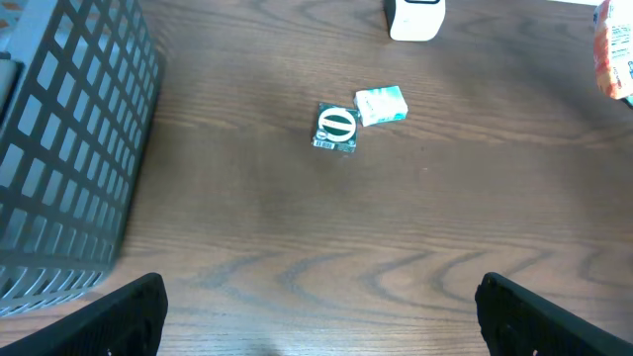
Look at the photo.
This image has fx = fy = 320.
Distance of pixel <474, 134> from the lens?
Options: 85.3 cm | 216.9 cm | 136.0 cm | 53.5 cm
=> 53.5 cm
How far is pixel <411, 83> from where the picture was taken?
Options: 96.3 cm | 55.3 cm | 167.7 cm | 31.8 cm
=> 55.3 cm
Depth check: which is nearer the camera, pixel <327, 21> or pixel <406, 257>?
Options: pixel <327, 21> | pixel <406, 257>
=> pixel <406, 257>
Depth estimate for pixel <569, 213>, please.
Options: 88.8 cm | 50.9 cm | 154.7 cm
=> 50.9 cm
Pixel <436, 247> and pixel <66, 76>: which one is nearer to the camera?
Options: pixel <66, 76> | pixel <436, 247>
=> pixel <66, 76>
